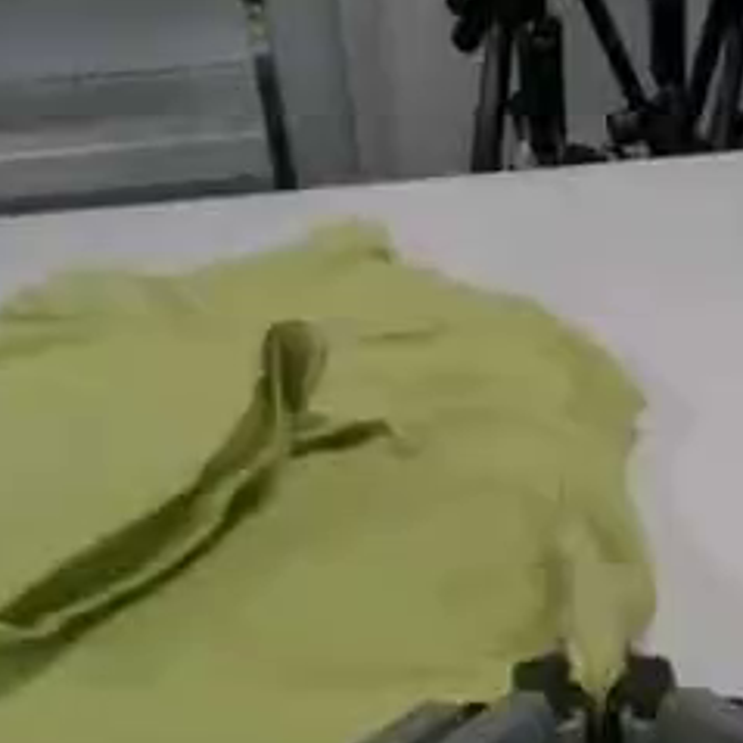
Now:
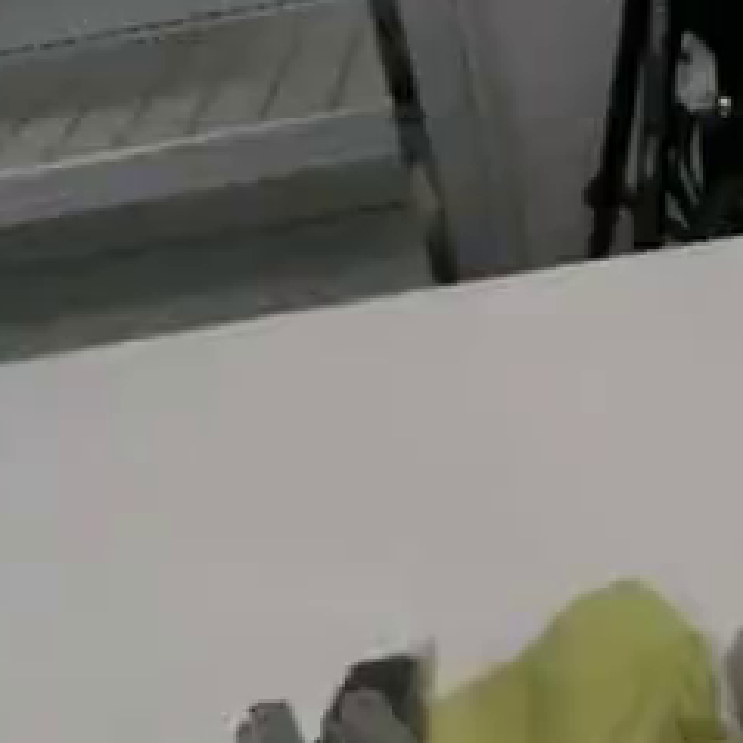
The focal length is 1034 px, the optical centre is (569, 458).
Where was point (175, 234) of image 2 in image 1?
hidden
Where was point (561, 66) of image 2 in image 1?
[437, 145]
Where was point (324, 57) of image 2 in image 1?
[228, 105]
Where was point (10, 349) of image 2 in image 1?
out of view
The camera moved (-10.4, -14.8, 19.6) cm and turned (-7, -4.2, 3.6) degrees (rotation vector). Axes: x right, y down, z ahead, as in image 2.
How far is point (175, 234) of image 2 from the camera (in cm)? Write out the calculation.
In image 1: hidden, so can't triangulate
Depth ~ 114.3 cm
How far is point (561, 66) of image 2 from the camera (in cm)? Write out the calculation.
In image 1: (437, 145)
Lens distortion: small
Corrected for the turn = (437, 145) rotated by (7, 4.2, -3.6) degrees = (485, 11)
Shift in x = 485 - 561 = -76 px
Pixels from centre = 485 - 569 = -84 px
Depth = (focal length * move right - pixels from centre * move ahead) / shift = (1034 * (-10.4) - (-84) * 19.6) / (-76) = (-10753.6 - (-1646.4)) / (-76) = -9107.2 / (-76) = 119.8 cm
